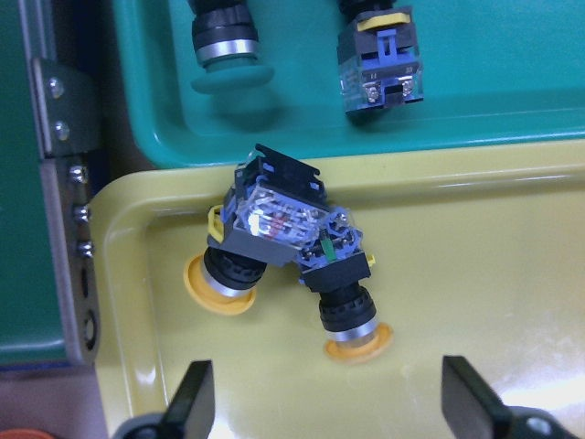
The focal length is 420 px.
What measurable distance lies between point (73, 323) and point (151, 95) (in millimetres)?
102

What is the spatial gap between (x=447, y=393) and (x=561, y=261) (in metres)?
0.161

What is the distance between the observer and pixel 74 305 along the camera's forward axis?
157 millimetres

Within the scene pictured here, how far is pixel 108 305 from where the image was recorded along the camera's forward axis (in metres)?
0.197

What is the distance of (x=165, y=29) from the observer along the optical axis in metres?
0.202

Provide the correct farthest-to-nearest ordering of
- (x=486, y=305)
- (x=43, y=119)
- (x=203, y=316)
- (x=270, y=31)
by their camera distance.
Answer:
(x=486, y=305), (x=203, y=316), (x=270, y=31), (x=43, y=119)

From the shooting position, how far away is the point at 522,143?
216mm

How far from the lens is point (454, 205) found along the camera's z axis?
0.241 meters

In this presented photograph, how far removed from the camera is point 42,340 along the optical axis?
0.158 metres

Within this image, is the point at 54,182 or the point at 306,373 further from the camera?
the point at 306,373

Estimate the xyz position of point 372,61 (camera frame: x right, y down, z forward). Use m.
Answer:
(0.034, -0.070, 0.190)

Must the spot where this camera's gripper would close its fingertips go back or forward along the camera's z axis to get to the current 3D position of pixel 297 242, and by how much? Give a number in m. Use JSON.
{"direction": "forward", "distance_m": 0.023}

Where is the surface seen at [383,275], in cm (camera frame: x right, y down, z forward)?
(5.0, 3.4, 24.5)

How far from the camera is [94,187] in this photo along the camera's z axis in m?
0.192

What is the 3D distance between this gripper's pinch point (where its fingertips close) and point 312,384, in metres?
0.100

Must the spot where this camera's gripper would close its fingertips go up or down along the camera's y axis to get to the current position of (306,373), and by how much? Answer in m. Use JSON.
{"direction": "down", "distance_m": 0.032}

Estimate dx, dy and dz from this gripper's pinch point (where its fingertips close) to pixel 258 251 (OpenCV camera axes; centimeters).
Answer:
(-2.8, -4.5, 2.2)

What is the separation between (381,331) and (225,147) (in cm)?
12.8

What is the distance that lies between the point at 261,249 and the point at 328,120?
3.33 inches

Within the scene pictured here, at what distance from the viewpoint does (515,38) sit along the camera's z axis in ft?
0.754

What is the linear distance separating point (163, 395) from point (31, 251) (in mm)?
126

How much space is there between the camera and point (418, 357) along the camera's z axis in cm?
25.7

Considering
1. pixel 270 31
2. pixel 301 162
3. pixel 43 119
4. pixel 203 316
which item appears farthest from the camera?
pixel 203 316

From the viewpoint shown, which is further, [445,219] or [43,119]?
[445,219]

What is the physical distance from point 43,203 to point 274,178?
0.273ft

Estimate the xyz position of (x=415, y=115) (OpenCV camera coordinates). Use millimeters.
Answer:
(64, -55, 230)

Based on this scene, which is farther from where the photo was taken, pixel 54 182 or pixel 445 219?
pixel 445 219
